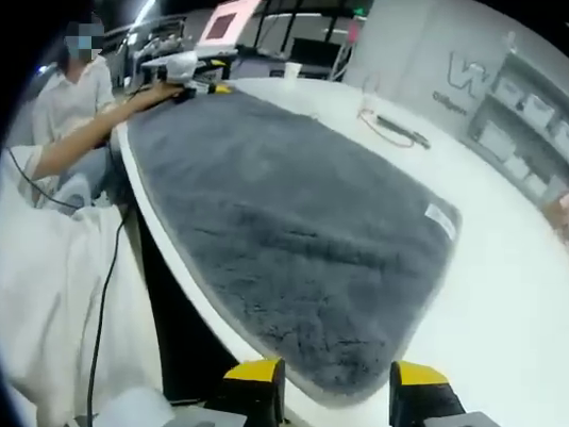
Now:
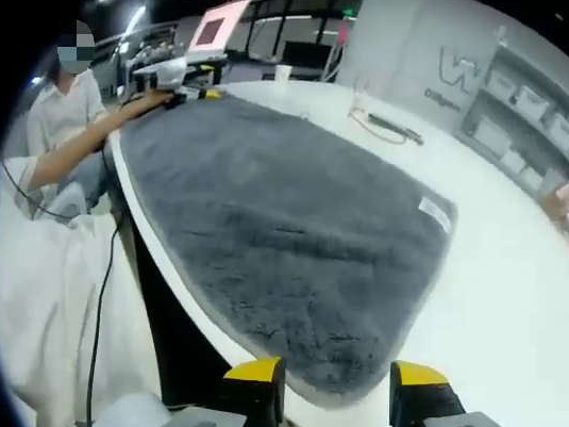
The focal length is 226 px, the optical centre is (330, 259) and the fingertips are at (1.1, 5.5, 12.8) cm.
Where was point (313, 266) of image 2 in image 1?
[325, 270]
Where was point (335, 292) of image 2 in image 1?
[345, 296]
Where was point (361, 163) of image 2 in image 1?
[370, 166]
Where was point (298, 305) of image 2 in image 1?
[309, 308]
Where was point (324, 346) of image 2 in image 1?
[333, 349]
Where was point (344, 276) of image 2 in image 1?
[354, 280]
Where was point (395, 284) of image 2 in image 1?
[401, 290]
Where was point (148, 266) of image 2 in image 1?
[156, 262]
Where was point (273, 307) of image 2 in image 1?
[286, 310]
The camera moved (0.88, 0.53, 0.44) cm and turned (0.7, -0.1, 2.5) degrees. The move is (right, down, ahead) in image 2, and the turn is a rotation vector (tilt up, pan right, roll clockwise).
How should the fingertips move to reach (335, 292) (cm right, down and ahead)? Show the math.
Same point in image 1: (345, 296)
Lens distortion: small
Without the rotation = (345, 296) rotated by (-0.7, 0.1, -2.5) degrees = (347, 298)
Disparity in x = 347 - 335 = 12 px
Pixels from centre = 347 - 330 = 17 px
Depth = (focal length × move right - pixels from centre × move ahead) / disparity = (226 × 0.88 - 17 × 0.44) / 12 = (198.88 - 7.48) / 12 = 191.4 / 12 = 16.0 cm
Right of the camera = (x - centre x) × depth / focal length = (335 - 330) × 16.0 / 226 = 0.4 cm
Down from the camera = (y - centre y) × depth / focal length = (292 - 259) × 16.0 / 226 = 2.3 cm
Offset = (right, down, depth) - fingertips = (0.4, 2.3, 16.0) - (1.1, 5.5, 12.8) = (-0.7, -3.2, 3.2) cm
If I closed now, would that point be between the fingertips? no
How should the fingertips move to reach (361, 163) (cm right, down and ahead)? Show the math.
Same point in image 1: (370, 166)
Lens distortion: small
Without the rotation = (370, 166) rotated by (-0.7, 0.1, -2.5) degrees = (366, 168)
Disparity in x = 366 - 361 = 5 px, too small to triangulate
Estimated depth ≈ 30.1 cm
Right of the camera ≈ 4.4 cm
Down from the camera ≈ -13.8 cm
Offset = (right, down, depth) - fingertips = (4.4, -13.8, 30.1) - (1.1, 5.5, 12.8) = (3.3, -19.3, 17.3) cm
If I closed now, would that point be between the fingertips? no
